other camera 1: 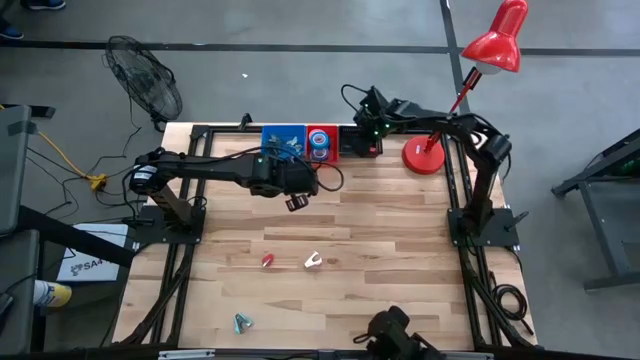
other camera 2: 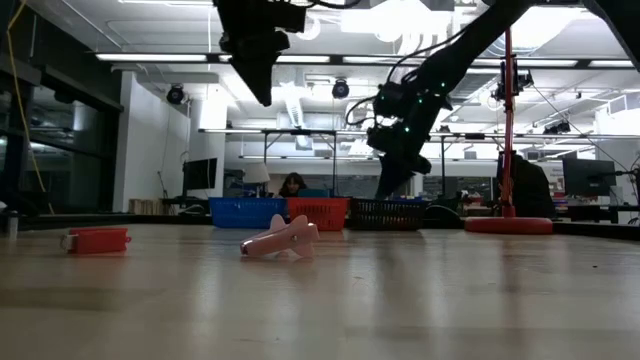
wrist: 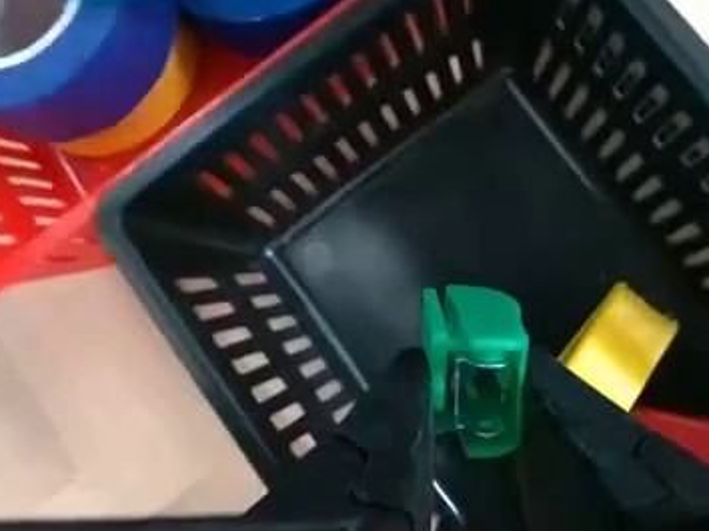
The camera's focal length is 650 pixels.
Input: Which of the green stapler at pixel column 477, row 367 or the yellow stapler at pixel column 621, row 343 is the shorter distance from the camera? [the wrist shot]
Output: the green stapler
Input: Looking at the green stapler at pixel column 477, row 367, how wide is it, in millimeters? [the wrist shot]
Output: ~14 millimeters
